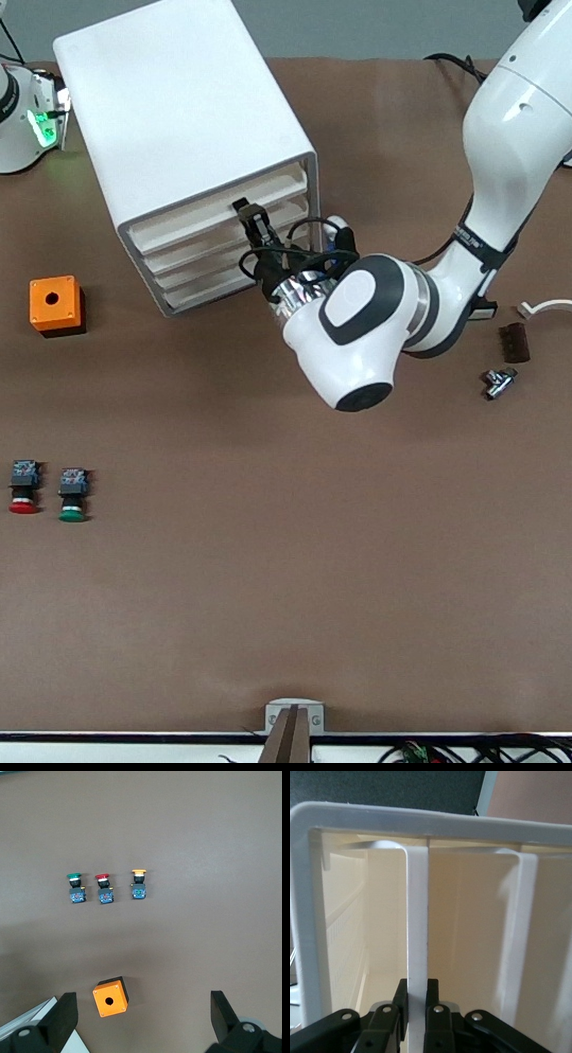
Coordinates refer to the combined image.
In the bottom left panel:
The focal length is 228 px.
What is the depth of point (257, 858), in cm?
62.3
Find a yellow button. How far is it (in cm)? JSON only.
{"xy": [138, 885], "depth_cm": 60.6}
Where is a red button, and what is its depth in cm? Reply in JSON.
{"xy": [105, 888], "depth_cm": 61.1}
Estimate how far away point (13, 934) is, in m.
0.655
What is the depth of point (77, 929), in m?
0.651
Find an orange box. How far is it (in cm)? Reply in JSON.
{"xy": [110, 996], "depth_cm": 60.4}
